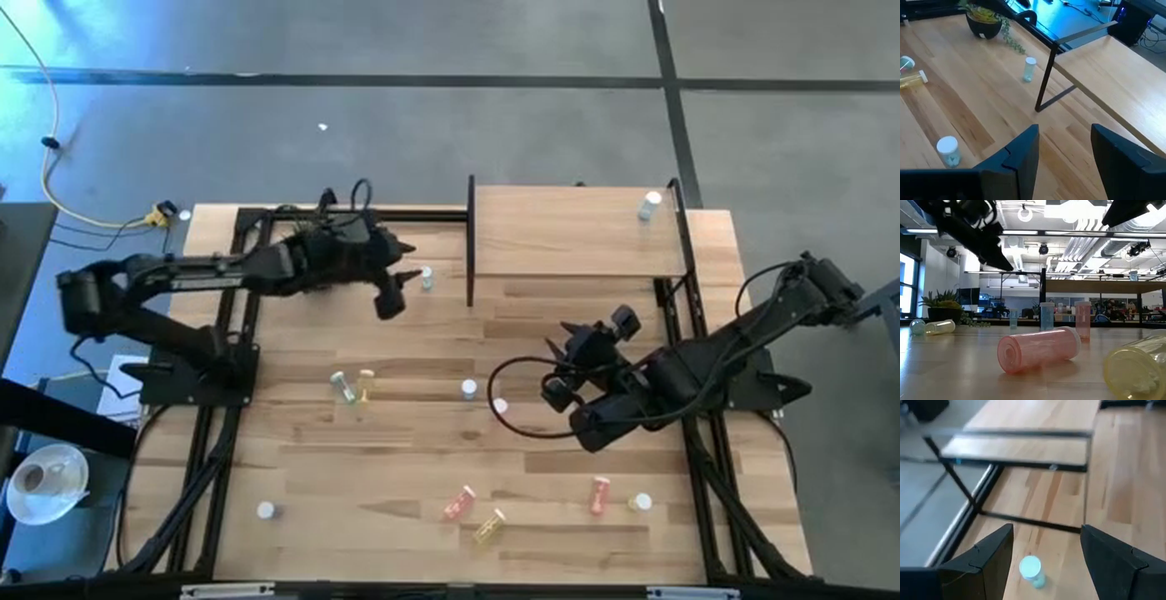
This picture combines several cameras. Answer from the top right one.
L/R offset to the teal bottle at <948, 151> from the tips? I need it in inches. Roughly is fine. Reply in plain English.
6 in to the left, approximately.
Does aligning the hand with the shelf leg at <1046, 79> involve moving right? Return a boolean.
False
Please tell me how far I should go up or down in the gripper frame to center on the teal bottle at <948, 151>. I need it in inches. Roughly is fine. Reply in plain English.
Jog 4 in down.
What's the camera's distance to the teal bottle at <948, 151>? I need it in inches. Roughly is fine. Reply in plain English.
Close to 10 in.
After going 19 in forward, am I still short of the shelf leg at <1046, 79>? Return a boolean.
False
